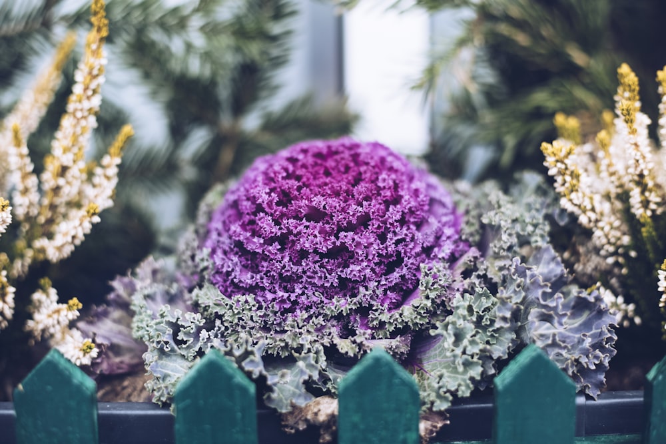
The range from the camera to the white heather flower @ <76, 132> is 397 mm.
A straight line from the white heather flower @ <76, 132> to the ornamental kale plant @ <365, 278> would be 178 mm long.
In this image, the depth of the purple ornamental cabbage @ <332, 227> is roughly 387 mm.
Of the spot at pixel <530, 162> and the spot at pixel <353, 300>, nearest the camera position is the spot at pixel <353, 300>.
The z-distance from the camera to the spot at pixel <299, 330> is 373 mm.
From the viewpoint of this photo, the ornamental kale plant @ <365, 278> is 386 mm away.
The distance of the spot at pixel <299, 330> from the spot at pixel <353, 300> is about 33 mm.
